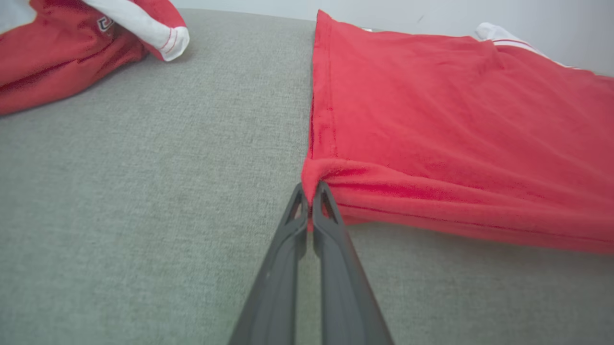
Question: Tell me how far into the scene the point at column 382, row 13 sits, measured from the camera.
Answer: about 50.4cm

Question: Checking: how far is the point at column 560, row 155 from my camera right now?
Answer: about 17.6cm

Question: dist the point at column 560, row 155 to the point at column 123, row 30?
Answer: about 37.4cm

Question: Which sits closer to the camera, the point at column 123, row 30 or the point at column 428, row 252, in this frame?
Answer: the point at column 428, row 252

